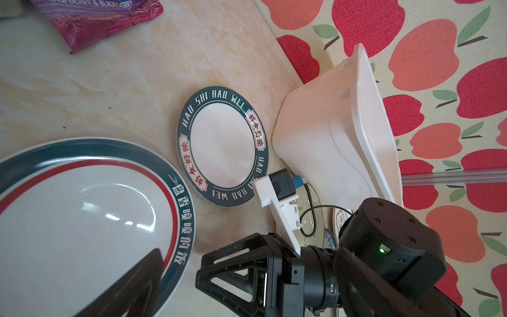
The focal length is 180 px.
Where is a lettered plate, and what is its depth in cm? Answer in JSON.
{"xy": [222, 142], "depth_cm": 28.9}
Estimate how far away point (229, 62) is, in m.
0.336
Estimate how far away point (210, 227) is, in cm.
25.7
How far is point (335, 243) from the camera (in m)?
0.503
